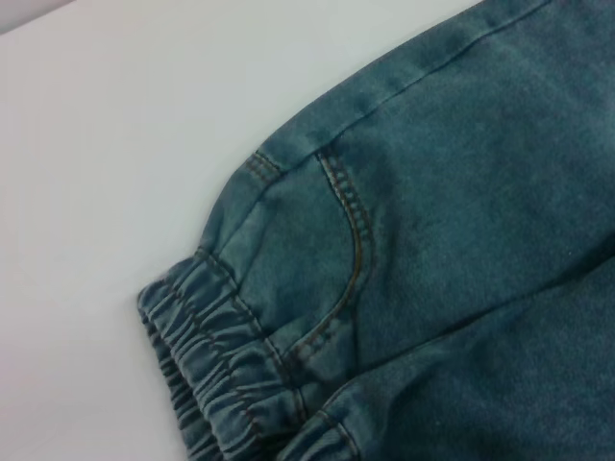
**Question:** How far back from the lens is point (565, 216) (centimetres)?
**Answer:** About 28.4 centimeters

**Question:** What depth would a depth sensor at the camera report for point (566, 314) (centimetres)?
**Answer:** About 26.0 centimeters

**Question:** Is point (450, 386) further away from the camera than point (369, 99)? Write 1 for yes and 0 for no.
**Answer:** 0

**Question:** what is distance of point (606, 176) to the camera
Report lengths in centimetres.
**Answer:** About 28.8 centimeters

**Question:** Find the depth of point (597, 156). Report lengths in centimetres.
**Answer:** About 29.2 centimeters

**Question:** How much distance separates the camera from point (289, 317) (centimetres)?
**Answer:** About 27.9 centimeters

